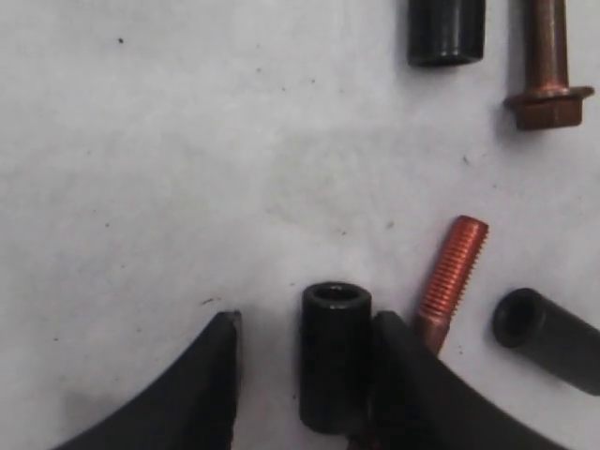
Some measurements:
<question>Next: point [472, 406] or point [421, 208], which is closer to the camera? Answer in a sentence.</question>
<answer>Between point [472, 406] and point [421, 208], the one closer to the camera is point [472, 406].</answer>
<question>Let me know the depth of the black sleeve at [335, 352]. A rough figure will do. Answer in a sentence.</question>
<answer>By my estimate, the black sleeve at [335, 352] is 12 cm from the camera.</answer>
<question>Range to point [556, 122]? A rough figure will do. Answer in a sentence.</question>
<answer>The z-distance from the camera to point [556, 122] is 12 cm.</answer>
